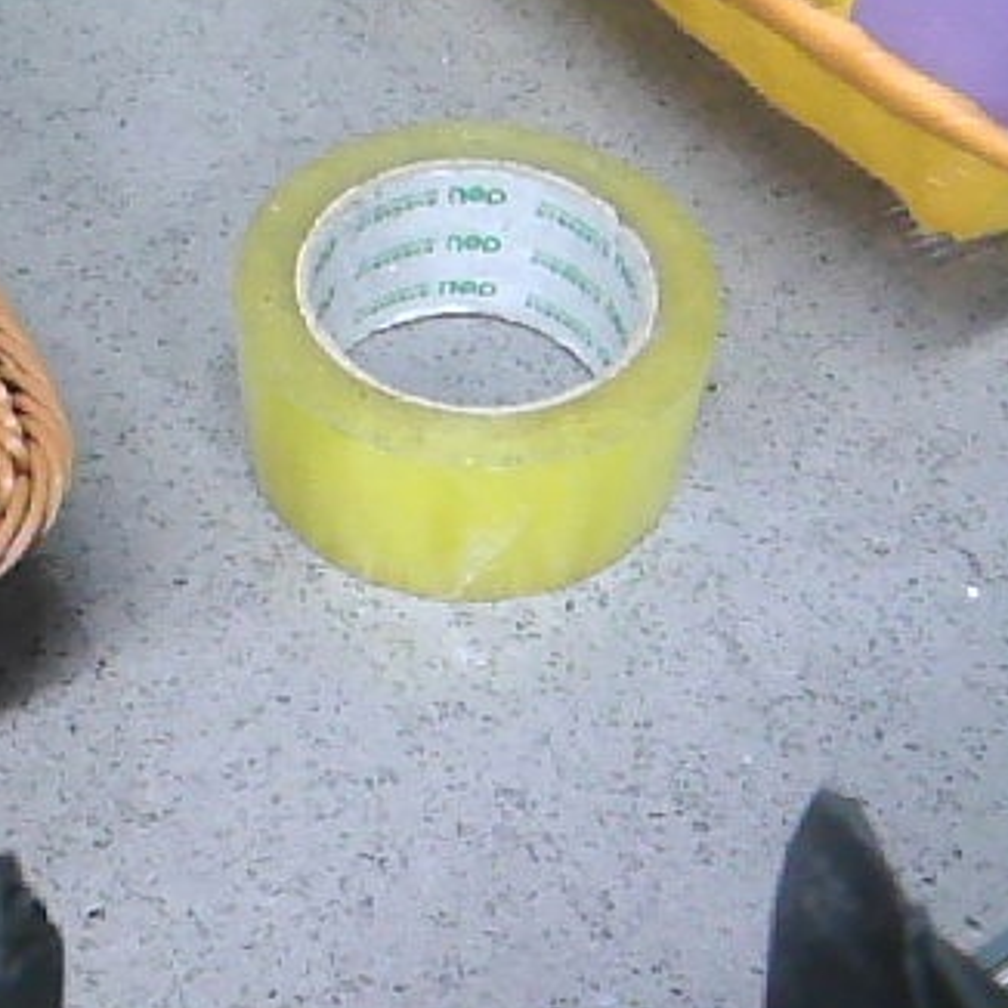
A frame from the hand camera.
- width of the tape in scene (centimeters): 10
